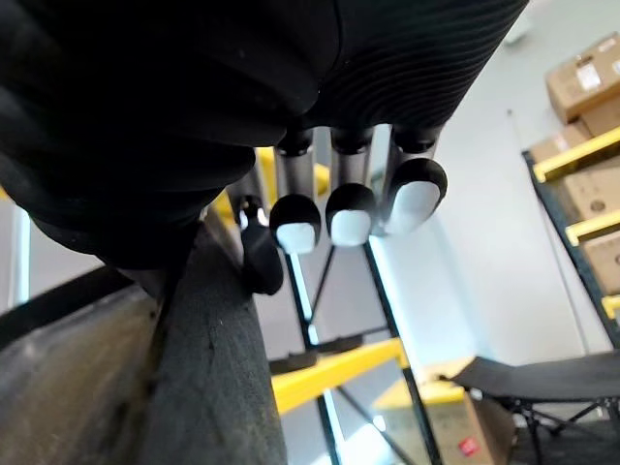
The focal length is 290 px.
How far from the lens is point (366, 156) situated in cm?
11.2

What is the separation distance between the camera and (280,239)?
0.112 meters

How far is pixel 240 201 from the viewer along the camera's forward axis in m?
0.114

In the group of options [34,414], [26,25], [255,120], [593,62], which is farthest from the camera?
[593,62]

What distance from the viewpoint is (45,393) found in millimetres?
99

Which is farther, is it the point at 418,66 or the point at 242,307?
the point at 242,307

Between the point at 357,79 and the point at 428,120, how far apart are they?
28 millimetres

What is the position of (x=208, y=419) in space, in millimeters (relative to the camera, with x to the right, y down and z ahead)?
(-21, 40, 66)

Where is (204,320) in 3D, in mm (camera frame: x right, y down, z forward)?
(-26, 20, 78)

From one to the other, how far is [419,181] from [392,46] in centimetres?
4.7

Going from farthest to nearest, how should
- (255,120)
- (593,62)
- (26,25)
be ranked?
(593,62) > (255,120) > (26,25)

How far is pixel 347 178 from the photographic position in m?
0.117

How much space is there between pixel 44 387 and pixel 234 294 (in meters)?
0.080

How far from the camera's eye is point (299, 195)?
116mm

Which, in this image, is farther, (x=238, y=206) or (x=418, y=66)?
(x=238, y=206)

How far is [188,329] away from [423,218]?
0.293ft

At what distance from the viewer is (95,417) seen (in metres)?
0.064

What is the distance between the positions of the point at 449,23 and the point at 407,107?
22mm

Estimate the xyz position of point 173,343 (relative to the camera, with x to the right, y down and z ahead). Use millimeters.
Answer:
(-29, 22, 66)

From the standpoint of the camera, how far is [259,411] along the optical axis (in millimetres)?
85

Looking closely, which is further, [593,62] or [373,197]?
[593,62]

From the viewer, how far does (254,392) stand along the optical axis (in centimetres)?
8.6

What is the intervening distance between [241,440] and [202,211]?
0.216ft
